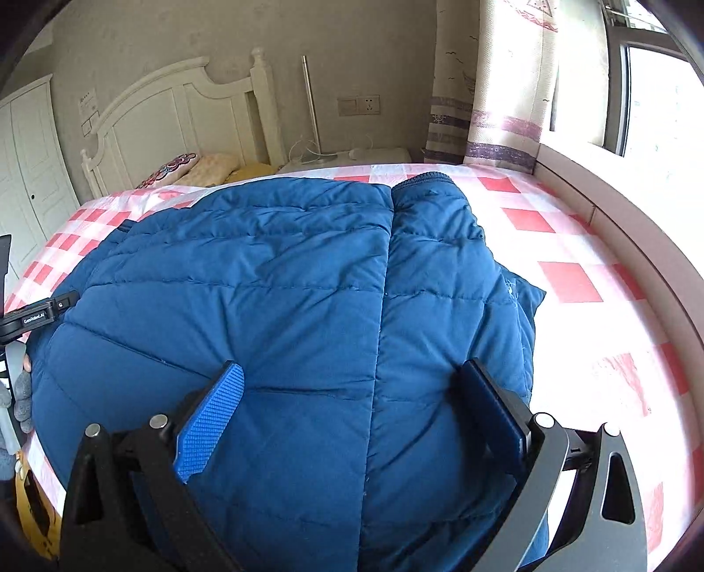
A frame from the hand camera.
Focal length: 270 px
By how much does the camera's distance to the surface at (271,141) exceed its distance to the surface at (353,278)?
889 mm
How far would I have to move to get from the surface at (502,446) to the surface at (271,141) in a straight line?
1253 mm
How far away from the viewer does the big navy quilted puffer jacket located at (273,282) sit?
134 mm
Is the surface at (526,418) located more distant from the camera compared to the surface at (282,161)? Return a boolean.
false
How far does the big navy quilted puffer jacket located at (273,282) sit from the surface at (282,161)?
1142 mm
